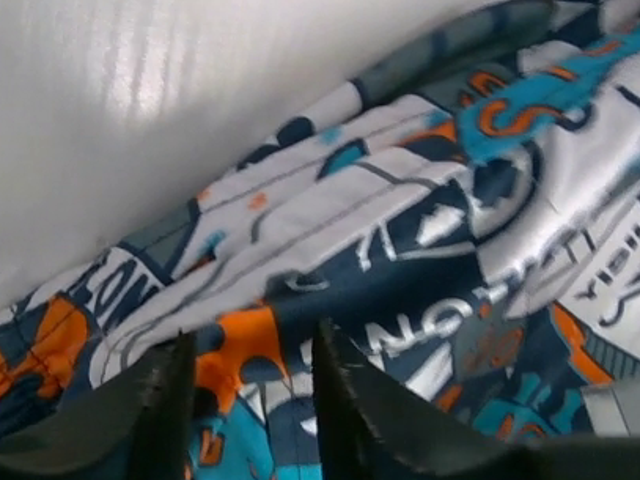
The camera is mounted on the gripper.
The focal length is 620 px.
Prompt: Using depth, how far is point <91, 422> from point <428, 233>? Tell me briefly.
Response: Roughly 9.3 cm.

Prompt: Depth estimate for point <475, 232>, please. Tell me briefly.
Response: Depth: 15.8 cm.

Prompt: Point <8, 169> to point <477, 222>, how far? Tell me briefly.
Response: 11.2 cm or so.

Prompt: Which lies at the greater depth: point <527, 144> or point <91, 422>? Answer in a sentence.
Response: Point <527, 144> is further.

